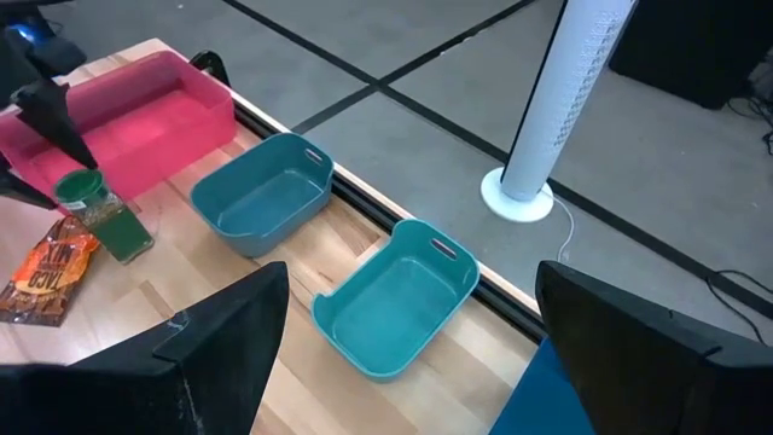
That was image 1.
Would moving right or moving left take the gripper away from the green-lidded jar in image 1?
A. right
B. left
A

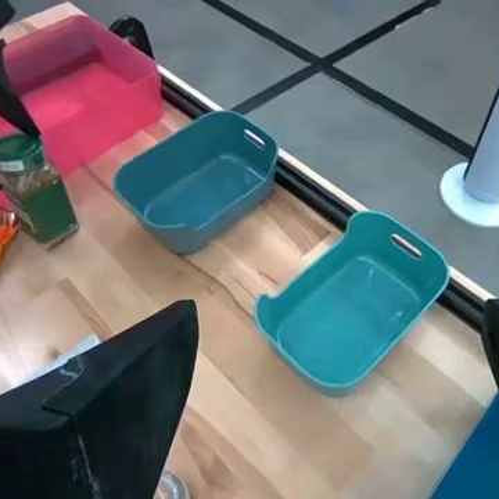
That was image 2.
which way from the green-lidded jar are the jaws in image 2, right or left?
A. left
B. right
B

